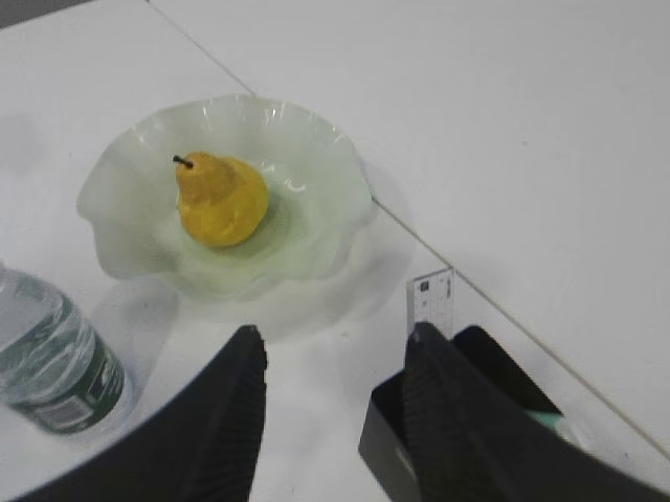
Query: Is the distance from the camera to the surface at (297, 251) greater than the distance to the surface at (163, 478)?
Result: Yes
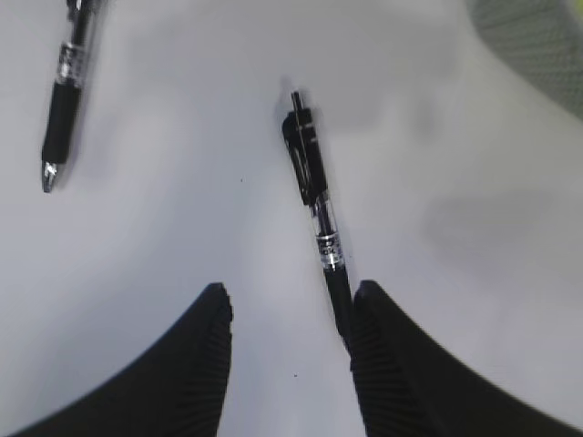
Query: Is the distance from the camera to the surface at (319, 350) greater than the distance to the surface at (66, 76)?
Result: Yes
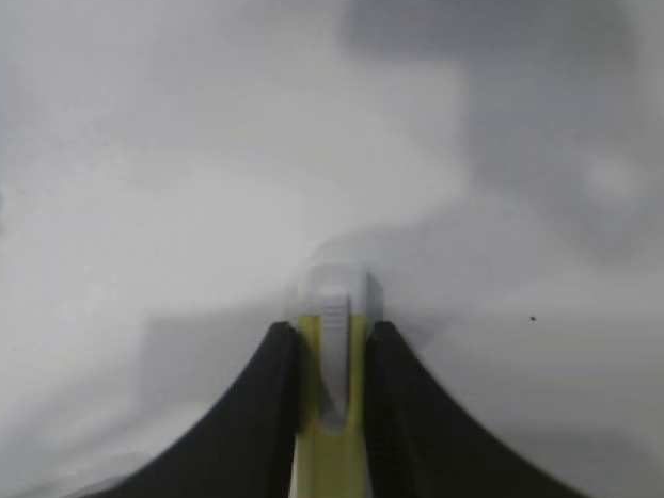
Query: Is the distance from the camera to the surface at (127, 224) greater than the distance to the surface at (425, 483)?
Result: Yes
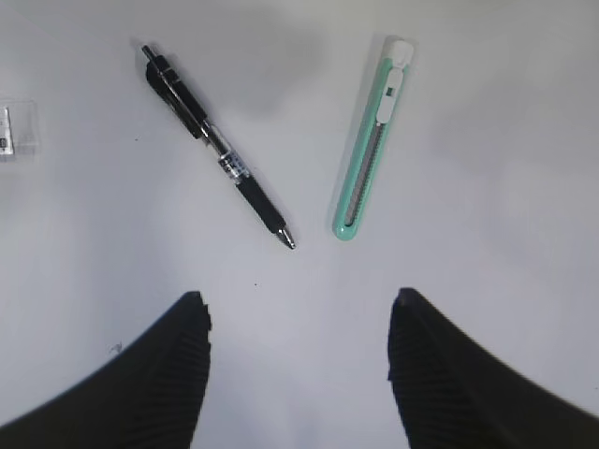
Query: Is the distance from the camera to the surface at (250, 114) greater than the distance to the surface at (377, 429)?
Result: No
